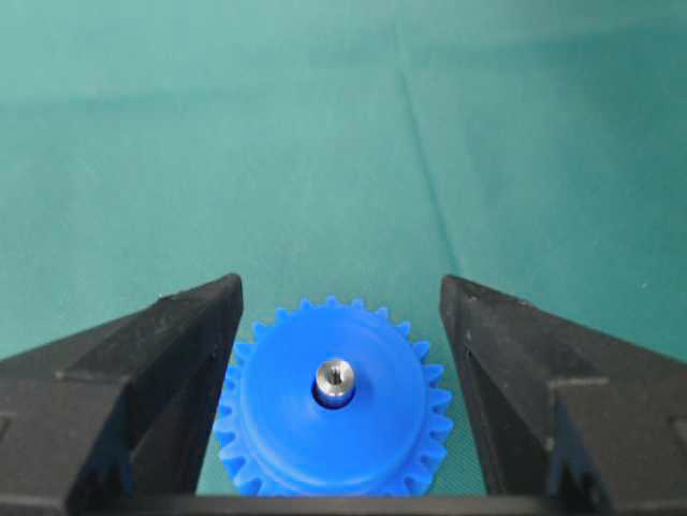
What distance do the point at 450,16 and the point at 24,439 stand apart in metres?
0.33

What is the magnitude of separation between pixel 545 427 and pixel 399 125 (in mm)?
246

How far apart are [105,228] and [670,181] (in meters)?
0.25

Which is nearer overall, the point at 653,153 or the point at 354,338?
the point at 354,338

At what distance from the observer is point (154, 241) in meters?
0.29

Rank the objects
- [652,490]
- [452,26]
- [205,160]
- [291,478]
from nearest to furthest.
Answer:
[652,490]
[291,478]
[205,160]
[452,26]

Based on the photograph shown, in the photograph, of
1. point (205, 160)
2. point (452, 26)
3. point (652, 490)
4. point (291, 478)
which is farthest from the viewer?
point (452, 26)

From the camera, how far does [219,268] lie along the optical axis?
0.29 meters

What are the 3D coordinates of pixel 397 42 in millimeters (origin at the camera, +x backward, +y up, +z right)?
(-350, 113, 29)

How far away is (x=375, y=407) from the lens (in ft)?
0.71

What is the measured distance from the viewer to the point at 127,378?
9.6cm

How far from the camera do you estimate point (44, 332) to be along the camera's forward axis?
0.27 meters

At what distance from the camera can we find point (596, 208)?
0.30 meters

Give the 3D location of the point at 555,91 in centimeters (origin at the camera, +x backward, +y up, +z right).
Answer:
(-33.7, 8.5, 10.4)

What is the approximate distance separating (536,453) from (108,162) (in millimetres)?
246

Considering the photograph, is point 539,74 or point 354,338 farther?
point 539,74

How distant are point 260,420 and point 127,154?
157mm

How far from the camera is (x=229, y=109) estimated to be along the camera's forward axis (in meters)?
0.33

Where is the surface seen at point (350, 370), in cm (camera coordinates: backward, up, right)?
(-20.9, -3.1, 0.3)

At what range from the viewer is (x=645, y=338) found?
0.903ft

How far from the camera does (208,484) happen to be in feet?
0.80

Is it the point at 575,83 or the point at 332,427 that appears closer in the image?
the point at 332,427

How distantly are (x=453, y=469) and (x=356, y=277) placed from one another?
0.276 feet
